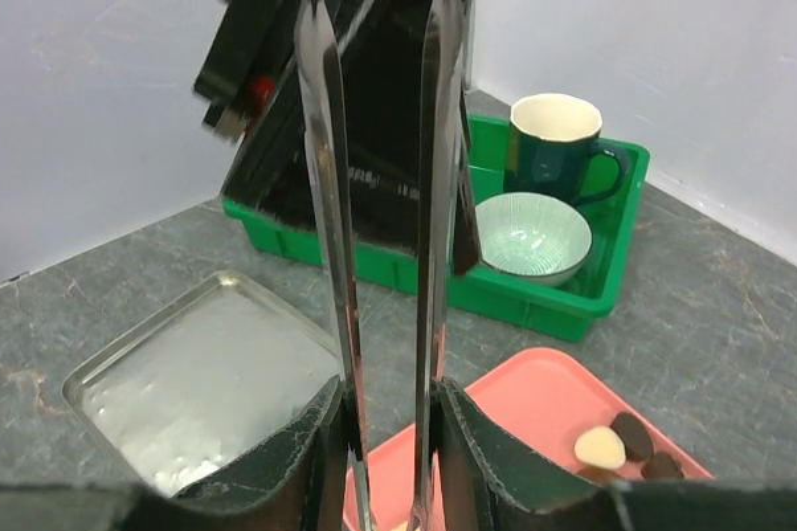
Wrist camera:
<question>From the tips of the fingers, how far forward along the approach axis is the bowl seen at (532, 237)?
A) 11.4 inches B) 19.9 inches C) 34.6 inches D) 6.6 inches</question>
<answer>A) 11.4 inches</answer>
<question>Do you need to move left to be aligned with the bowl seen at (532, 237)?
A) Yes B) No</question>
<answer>B) No</answer>
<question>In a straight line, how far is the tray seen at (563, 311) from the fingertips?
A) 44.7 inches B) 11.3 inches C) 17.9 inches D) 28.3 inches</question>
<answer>B) 11.3 inches</answer>
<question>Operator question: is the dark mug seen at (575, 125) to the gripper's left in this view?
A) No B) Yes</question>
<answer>A) No</answer>
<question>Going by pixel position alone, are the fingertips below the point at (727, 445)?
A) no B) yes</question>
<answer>A) no</answer>
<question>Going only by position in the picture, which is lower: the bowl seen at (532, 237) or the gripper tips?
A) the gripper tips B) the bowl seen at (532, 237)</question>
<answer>A) the gripper tips</answer>
